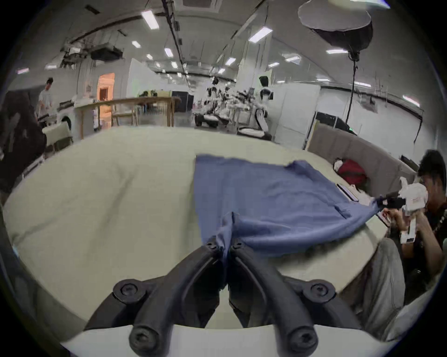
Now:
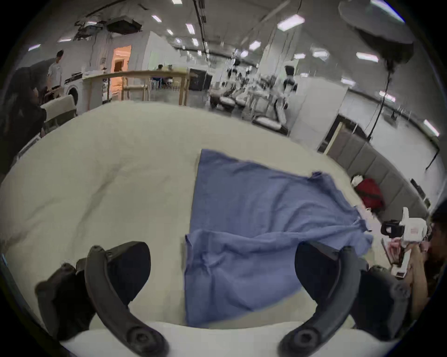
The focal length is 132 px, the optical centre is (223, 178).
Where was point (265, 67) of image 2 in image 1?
[242, 81]
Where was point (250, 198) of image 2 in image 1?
[237, 179]
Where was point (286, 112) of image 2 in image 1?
[267, 120]
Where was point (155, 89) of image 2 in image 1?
[141, 114]
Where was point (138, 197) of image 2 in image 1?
[158, 184]
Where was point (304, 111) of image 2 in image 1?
[284, 116]
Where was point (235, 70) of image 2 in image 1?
[214, 88]
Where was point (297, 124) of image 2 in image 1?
[279, 130]
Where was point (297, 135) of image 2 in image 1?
[281, 140]
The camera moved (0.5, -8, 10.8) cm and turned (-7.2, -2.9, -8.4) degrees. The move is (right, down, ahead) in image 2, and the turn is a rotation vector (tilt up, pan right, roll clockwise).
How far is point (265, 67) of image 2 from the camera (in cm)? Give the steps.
Match in image 1: (242, 81)
Lens distortion: too large to triangulate
Depth by eye ≈ 398.0 cm
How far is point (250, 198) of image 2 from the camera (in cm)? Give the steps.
Match in image 1: (237, 179)
Lens distortion: small
Corrected for the turn = (237, 179) rotated by (7.2, 2.9, 8.4) degrees = (245, 165)
Parallax in y = 165 - 198 = -33 px
Pixels from centre = 165 - 178 = -13 px
Depth = (focal length * move down - pixels from centre * move ahead) / parallax = (132 * (-8) - (-13) * 10.8) / (-33) = (-1056 - (-140.4)) / (-33) = -915.6 / (-33) = 27.7 cm
